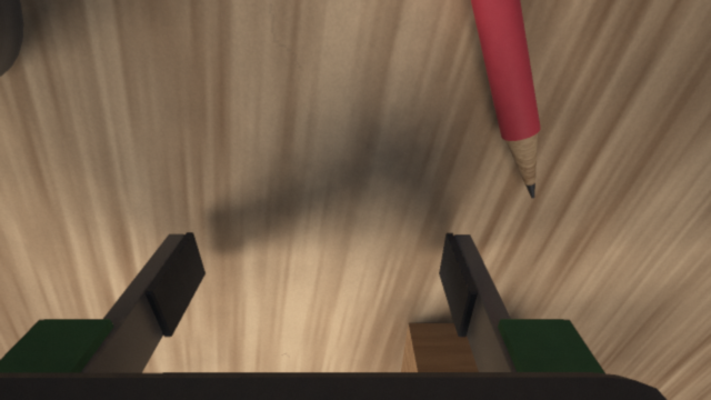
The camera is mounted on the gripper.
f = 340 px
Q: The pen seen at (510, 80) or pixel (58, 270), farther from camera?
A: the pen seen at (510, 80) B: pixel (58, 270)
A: B
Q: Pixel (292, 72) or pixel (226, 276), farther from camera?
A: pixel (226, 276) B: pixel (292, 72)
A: A
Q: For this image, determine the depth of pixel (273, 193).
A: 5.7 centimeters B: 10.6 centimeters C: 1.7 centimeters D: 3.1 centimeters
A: B
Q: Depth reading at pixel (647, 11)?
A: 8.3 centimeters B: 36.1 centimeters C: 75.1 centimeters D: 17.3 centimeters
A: A
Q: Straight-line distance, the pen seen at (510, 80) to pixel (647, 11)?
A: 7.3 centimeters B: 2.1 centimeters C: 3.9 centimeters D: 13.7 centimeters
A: C
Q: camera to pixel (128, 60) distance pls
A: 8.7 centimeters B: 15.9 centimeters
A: A
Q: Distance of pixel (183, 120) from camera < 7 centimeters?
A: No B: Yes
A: A
